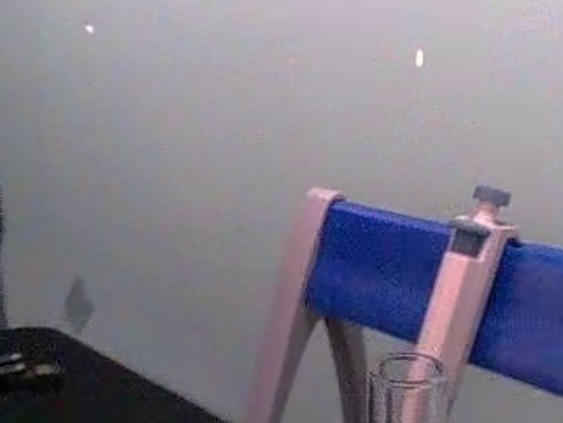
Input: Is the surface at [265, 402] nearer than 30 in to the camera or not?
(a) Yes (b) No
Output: a
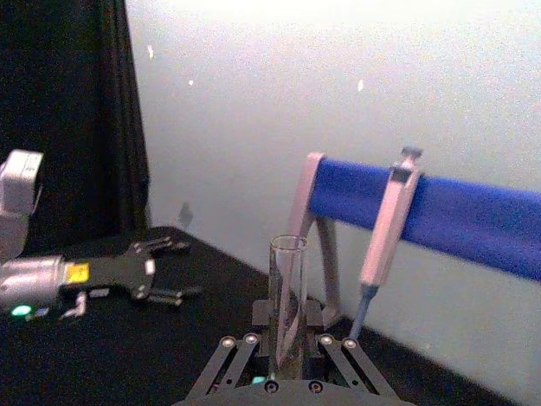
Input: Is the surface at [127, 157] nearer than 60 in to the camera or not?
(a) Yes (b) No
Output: a
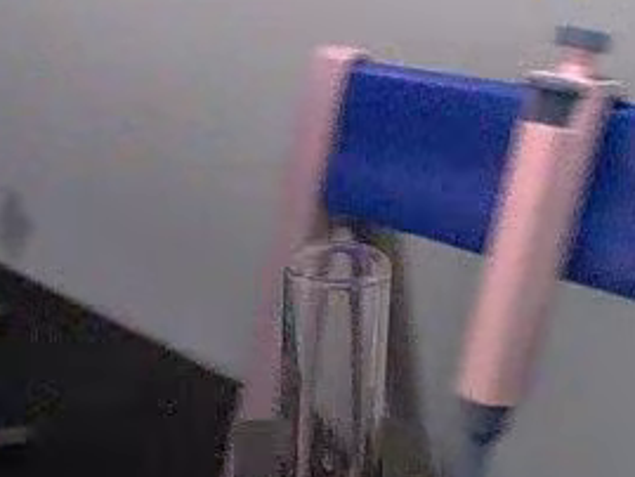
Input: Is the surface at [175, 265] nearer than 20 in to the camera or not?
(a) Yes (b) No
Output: b
